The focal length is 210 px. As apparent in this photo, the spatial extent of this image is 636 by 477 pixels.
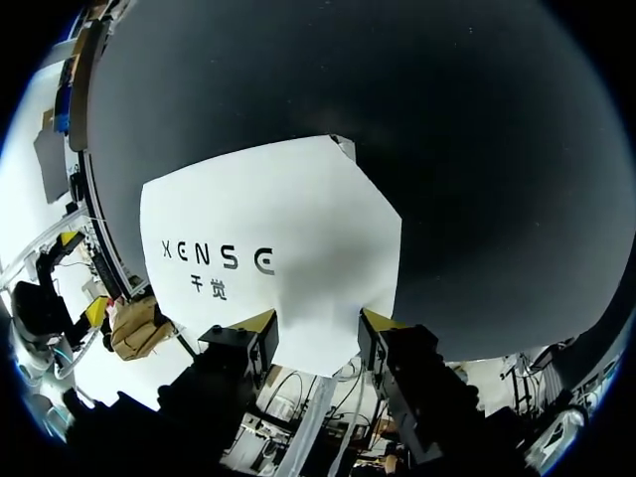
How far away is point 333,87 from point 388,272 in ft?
0.38

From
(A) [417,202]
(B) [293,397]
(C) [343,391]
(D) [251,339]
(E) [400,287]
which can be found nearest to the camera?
(D) [251,339]

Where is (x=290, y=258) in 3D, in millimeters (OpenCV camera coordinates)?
(-17, 11, 118)

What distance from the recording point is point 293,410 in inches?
84.76

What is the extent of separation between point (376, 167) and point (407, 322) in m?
0.14

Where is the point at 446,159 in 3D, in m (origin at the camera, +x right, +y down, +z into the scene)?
(0.076, -0.048, 0.103)

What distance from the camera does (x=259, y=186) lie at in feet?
0.37

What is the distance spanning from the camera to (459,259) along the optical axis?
12.6 centimetres

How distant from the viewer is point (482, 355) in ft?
0.51

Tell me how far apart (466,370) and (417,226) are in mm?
1863

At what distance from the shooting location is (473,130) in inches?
3.46

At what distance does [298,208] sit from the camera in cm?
10.9

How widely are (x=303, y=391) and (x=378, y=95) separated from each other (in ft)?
7.41

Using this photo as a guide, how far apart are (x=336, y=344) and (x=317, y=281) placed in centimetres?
4.8

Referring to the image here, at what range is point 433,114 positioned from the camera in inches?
3.69

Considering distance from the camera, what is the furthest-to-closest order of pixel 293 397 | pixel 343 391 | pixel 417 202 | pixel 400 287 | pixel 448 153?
pixel 293 397 → pixel 343 391 → pixel 400 287 → pixel 417 202 → pixel 448 153

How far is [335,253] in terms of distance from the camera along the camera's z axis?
0.11 m

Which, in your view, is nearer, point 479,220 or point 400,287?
point 479,220

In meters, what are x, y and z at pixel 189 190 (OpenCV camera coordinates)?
(-0.098, -0.036, 0.132)

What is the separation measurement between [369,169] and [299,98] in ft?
0.22

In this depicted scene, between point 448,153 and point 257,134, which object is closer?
point 448,153

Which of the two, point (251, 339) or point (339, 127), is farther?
point (339, 127)

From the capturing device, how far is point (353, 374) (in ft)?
3.43
